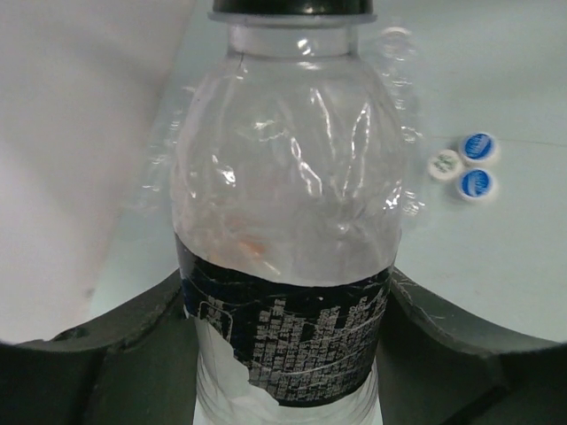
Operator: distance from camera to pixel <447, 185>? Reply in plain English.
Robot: The estimated depth of pixel <447, 185> from the camera is 13.5 inches.
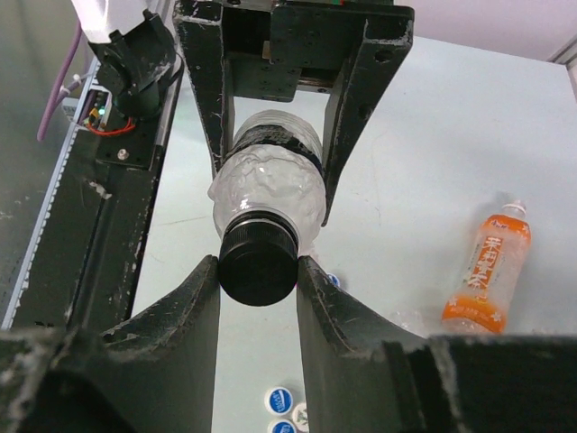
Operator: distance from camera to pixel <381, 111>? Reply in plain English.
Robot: The estimated depth of pixel <381, 111> from the camera is 25.2 inches.
